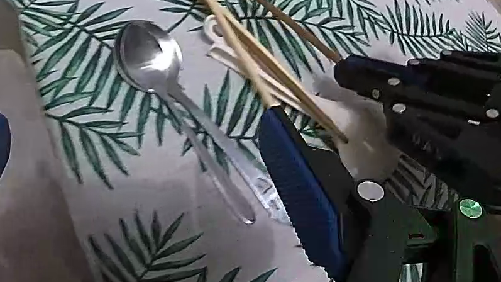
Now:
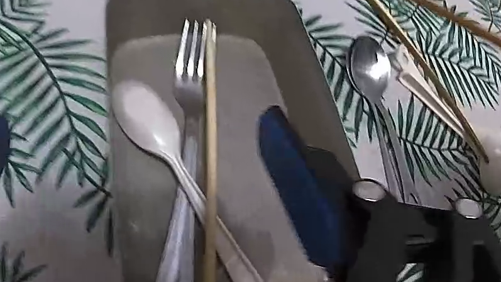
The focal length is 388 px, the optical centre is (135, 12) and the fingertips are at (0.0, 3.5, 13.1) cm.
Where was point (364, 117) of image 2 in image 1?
[151, 116]
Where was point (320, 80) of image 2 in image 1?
[31, 86]
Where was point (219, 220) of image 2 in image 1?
out of view
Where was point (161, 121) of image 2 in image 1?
out of view
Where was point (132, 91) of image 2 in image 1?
out of view
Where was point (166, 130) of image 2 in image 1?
out of view
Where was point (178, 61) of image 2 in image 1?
out of view
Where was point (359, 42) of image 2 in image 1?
[130, 29]
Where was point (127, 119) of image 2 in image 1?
out of view
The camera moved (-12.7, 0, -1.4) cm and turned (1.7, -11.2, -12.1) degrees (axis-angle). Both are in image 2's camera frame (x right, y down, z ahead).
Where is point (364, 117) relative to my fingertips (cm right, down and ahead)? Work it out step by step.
Match in image 1: (151, 116)
Lens distortion: too large to triangulate
Depth by eye ~ 24.0 cm
Right of the camera ~ 16.7 cm
Down from the camera ~ 7.7 cm
From the fingertips = (right, down, depth) - fingertips = (16.7, 7.7, 24.0) - (0.0, 3.5, 13.1) = (16.7, 4.2, 10.9) cm
If I closed now, would that point be between the fingertips? no
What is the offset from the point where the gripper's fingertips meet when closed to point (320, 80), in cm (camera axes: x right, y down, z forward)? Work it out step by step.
Match in image 1: (31, 86)
Lens distortion: too large to triangulate
Depth by eye ~ 20.4 cm
Right of the camera ~ 10.7 cm
Down from the camera ~ 3.9 cm
From the fingertips = (right, down, depth) - fingertips = (10.7, 3.9, 20.4) - (0.0, 3.5, 13.1) = (10.7, 0.4, 7.3) cm
If I closed now, would that point be between the fingertips? no
